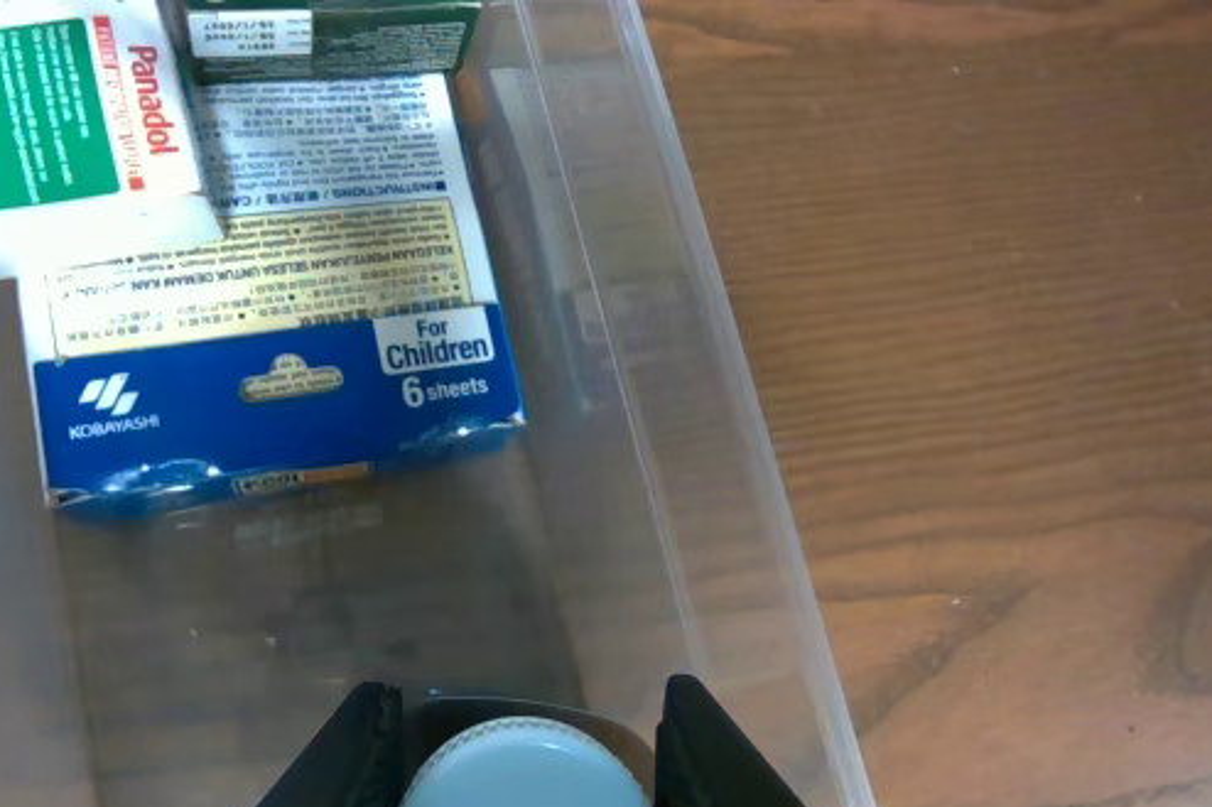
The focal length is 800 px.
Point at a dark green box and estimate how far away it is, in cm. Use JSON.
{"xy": [258, 38], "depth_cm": 17.3}
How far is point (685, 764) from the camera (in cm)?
7.8
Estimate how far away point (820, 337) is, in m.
0.240
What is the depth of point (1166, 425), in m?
0.260
